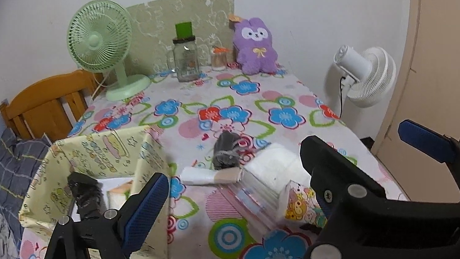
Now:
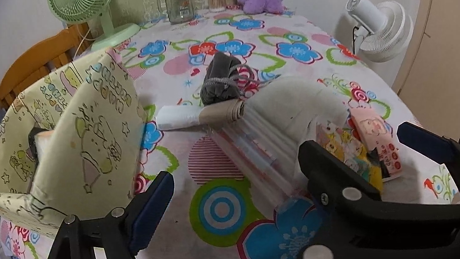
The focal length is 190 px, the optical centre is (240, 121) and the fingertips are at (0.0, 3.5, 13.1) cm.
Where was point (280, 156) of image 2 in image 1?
[266, 205]
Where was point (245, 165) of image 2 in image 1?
[243, 210]
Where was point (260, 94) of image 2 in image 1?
[254, 161]
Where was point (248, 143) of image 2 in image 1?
[245, 196]
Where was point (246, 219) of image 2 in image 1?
[245, 243]
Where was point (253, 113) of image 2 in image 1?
[249, 175]
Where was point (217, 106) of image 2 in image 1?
[225, 172]
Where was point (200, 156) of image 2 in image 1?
[214, 203]
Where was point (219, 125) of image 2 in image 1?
[226, 184]
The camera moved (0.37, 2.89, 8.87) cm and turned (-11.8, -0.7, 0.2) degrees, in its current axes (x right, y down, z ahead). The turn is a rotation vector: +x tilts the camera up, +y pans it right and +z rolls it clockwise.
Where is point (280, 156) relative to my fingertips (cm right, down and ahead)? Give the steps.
Same point in image 1: (266, 205)
Lens distortion: too large to triangulate
Depth ≈ 14.4 cm
Right of the camera = (x - centre x) · depth / focal length = (280 - 240) · 14.4 / 190 = 3.0 cm
Down from the camera = (y - centre y) · depth / focal length = (156 - 121) · 14.4 / 190 = 2.7 cm
Offset = (right, down, depth) - fingertips = (3.0, 2.7, 14.4) - (0.0, 3.5, 13.1) = (3.0, -0.8, 1.3) cm
If I closed now, would that point be between the fingertips? maybe
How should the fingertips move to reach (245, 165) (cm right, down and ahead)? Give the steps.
Same point in image 1: (243, 210)
Lens distortion: small
Without the rotation = (243, 210) rotated by (11.8, 0.7, -0.2) degrees = (245, 166)
Disparity in y = 166 - 165 = 1 px, too small to triangulate
Depth ≈ 14.8 cm
Right of the camera = (x - centre x) · depth / focal length = (245 - 240) · 14.8 / 190 = 0.4 cm
Down from the camera = (y - centre y) · depth / focal length = (165 - 121) · 14.8 / 190 = 3.4 cm
Offset = (right, down, depth) - fingertips = (0.4, 3.4, 14.8) - (0.0, 3.5, 13.1) = (0.4, -0.1, 1.7) cm
If I closed now, would that point be between the fingertips? no
